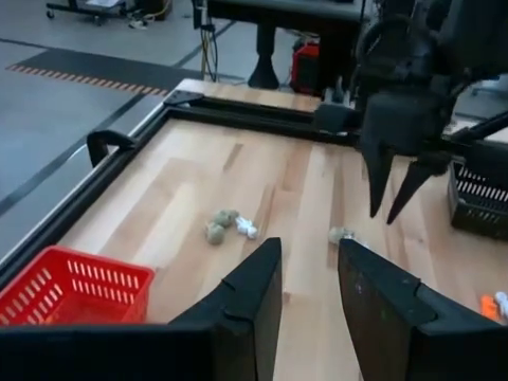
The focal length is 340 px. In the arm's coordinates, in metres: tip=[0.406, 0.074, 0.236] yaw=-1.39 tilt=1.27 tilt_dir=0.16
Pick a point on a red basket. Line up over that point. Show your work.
Red basket: at (76, 287)
Going straight down, the gripper lands: below the image
Gap right in the image ≈ -0.201 m
Gap up in the image ≈ 0.139 m
Image right, in the arm's axes = (cos(yaw), sin(yaw)) = (cos(-1.39), sin(-1.39)) = (0.180, -0.984)
Image up, in the arm's axes = (-sin(yaw), cos(yaw)) = (0.984, 0.180)
Move = gap right × image right + gap up × image up = -0.201 × (0.180, -0.984) + 0.139 × (0.984, 0.180) = (0.101, 0.223) m
Target = tip + move = (0.406, 0.074) + (0.101, 0.223) = (0.507, 0.297) m
Length of the move = √(0.101² + 0.223²) = 0.245 m
Lined up to begin with (within 0.02 m)? 0.245 ≥ 0.02, so no
